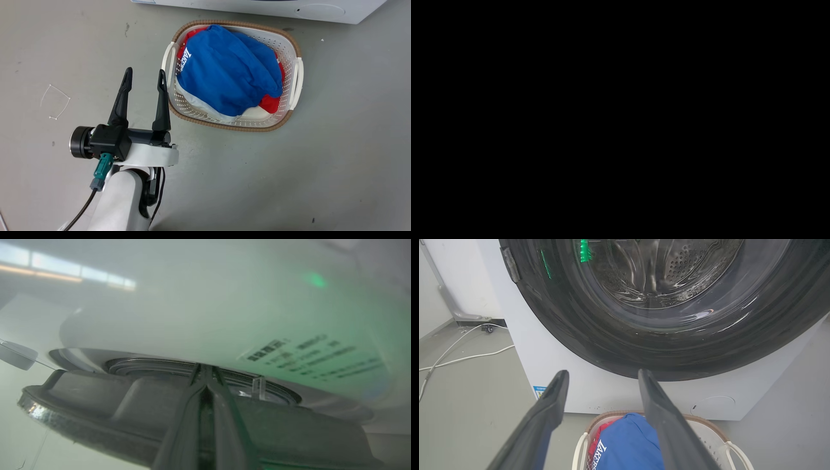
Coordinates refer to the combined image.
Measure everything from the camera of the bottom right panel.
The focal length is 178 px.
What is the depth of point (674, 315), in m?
0.348
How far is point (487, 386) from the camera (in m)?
0.682
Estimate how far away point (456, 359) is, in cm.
81.1
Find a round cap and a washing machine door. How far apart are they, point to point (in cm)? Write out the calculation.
Round cap: pixel (715, 405), depth: about 47.9 cm
Washing machine door: pixel (600, 344), depth: about 33.2 cm
Gap across the image: about 34.4 cm
Depth gap = 47.9 - 33.2 = 14.7 cm
Total distance = sqrt(gap across the image^2 + depth gap^2) = sqrt(34.4^2 + 14.7^2) = 37.4 cm
